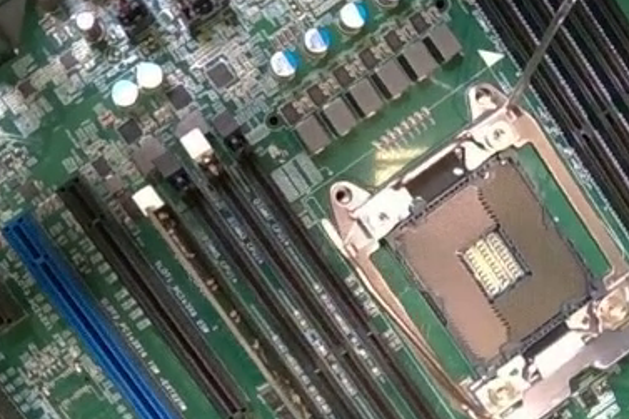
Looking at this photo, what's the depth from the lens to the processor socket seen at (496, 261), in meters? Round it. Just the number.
0.22
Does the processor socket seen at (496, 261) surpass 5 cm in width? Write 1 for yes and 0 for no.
1
